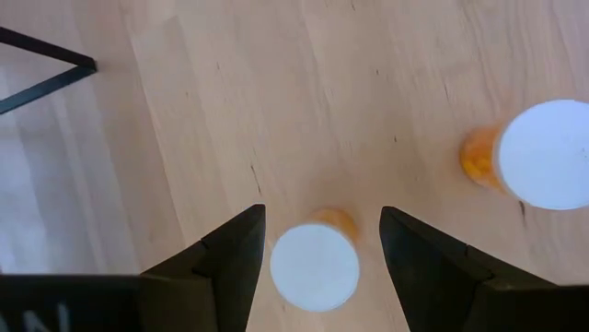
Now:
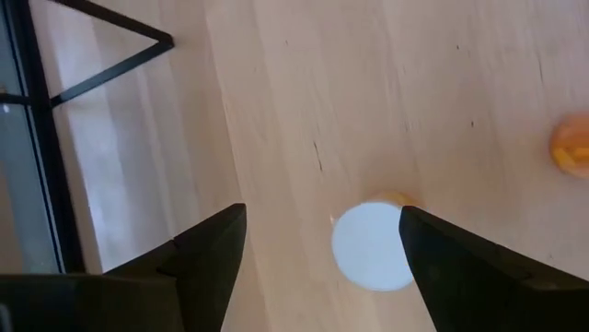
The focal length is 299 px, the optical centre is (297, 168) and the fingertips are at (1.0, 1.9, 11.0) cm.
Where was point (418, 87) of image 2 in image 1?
[345, 107]
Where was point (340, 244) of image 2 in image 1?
[278, 267]
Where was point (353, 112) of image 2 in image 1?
[287, 134]
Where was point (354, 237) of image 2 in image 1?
[292, 260]
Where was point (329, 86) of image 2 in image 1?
[262, 108]
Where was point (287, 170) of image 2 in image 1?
[226, 194]
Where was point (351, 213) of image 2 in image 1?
[290, 234]
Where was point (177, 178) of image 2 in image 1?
[105, 210]
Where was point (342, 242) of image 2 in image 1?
[282, 264]
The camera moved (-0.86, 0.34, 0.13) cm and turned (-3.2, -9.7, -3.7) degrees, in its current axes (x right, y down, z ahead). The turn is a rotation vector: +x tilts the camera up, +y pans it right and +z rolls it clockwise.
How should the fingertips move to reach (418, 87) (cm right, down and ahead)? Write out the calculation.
In image 1: (345, 107)
Lens distortion: small, but the parallax is too slight for a reliable depth
Estimated depth ~ 19.2 cm
Right of the camera = (x - centre x) * depth / focal length = (418 - 297) * 19.2 / 299 = 7.8 cm
Down from the camera = (y - centre y) * depth / focal length = (87 - 168) * 19.2 / 299 = -5.2 cm
Offset = (right, down, depth) - fingertips = (7.8, -5.2, 19.2) - (1.0, 1.9, 11.0) = (6.8, -7.1, 8.2) cm
Would closing now pinch that exact spot? no
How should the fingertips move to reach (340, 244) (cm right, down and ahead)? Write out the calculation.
In image 1: (278, 267)
Lens distortion: small
With the camera's turn undone = (278, 267) rotated by (3.2, 9.7, 3.7) degrees = (323, 249)
Parallax in x = 323 - 340 = -17 px
Pixels from centre = 323 - 297 = 26 px
Depth = (focal length * move right - pixels from centre * move ahead) / parallax = (299 * (-0.86) - 26 * 0.13) / (-17) = (-257.14 - 3.38) / (-17) = -260.52 / (-17) = 15.3 cm
Right of the camera = (x - centre x) * depth / focal length = (340 - 297) * 15.3 / 299 = 2.2 cm
Down from the camera = (y - centre y) * depth / focal length = (244 - 168) * 15.3 / 299 = 3.9 cm
Offset = (right, down, depth) - fingertips = (2.2, 3.9, 15.3) - (1.0, 1.9, 11.0) = (1.2, 2.0, 4.3) cm
Would closing now pinch that exact spot? no
